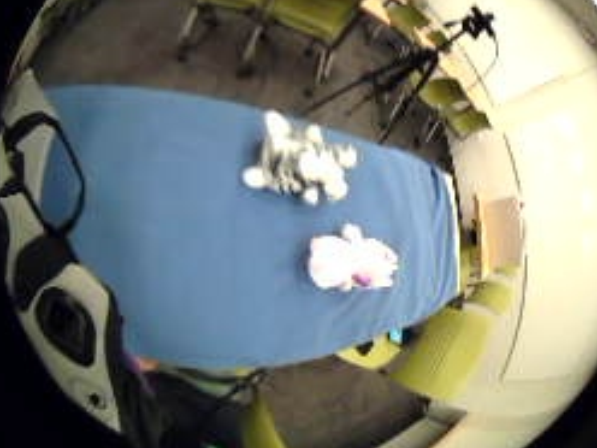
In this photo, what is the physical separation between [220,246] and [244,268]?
4.7cm

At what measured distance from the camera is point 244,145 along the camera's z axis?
0.276 m

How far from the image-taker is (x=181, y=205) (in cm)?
23.4

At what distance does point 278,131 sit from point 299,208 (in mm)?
131

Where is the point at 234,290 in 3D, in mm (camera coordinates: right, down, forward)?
(-95, 98, 256)

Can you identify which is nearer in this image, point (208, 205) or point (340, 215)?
point (208, 205)

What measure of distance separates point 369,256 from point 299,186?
0.149m

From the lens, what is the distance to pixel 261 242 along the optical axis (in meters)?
0.279

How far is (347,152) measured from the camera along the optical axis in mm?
264

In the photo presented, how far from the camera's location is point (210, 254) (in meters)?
0.247

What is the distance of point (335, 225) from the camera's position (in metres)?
0.336

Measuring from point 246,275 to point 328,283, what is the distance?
12.0cm

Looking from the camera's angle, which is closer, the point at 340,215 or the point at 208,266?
the point at 208,266

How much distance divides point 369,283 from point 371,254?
0.045m

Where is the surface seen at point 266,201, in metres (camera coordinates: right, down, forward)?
(-0.052, -0.036, 0.287)

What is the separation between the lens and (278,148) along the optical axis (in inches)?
9.16

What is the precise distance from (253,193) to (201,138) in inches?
4.86

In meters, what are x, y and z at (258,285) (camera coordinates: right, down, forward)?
(-0.062, 0.094, 0.272)

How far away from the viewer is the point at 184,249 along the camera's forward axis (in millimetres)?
232

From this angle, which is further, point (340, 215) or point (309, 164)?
point (340, 215)

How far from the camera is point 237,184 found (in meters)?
0.269
